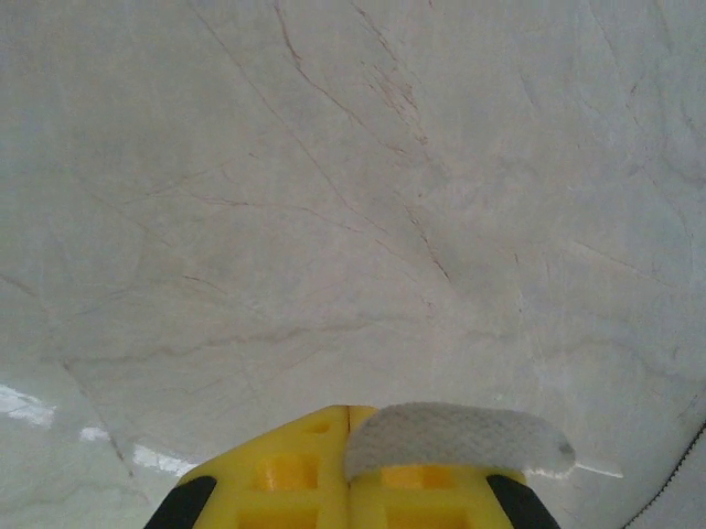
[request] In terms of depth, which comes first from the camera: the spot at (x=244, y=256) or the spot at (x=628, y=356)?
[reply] The spot at (x=244, y=256)
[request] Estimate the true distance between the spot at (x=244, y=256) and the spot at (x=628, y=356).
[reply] 9.7 inches
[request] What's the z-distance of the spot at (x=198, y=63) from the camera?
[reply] 5.2 inches
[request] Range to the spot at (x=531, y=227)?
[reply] 8.1 inches
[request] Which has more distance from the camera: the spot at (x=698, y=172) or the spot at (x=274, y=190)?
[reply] The spot at (x=698, y=172)
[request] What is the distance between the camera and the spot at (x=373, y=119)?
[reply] 6.3 inches
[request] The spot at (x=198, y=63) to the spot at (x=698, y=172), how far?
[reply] 11.1 inches
